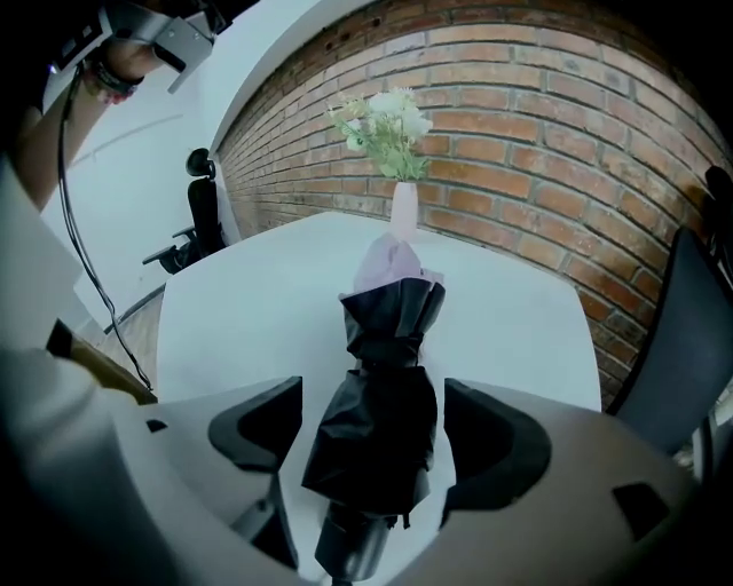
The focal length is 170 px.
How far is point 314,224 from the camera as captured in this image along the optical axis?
50.7 centimetres

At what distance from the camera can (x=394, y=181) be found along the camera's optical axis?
1.400 feet

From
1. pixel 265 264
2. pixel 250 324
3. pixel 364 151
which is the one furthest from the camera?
pixel 364 151

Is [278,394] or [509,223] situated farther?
[509,223]

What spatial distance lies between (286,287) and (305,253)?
0.12 m

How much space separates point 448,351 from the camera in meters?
0.18

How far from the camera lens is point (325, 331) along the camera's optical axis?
203mm

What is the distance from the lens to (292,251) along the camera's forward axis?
368 mm

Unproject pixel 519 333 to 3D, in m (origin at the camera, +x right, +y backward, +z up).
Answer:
(0.200, -0.185, -0.053)

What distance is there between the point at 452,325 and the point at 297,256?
0.32 metres

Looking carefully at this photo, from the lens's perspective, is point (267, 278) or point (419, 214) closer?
point (267, 278)

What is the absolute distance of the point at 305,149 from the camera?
1.809ft

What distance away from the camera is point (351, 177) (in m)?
0.50

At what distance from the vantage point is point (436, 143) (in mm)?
309

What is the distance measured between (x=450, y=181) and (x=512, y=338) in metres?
0.36

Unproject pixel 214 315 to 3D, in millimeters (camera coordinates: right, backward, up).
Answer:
(-246, -221, -34)

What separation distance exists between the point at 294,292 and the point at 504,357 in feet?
0.98

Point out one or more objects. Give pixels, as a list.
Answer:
- folded umbrella [388, 345]
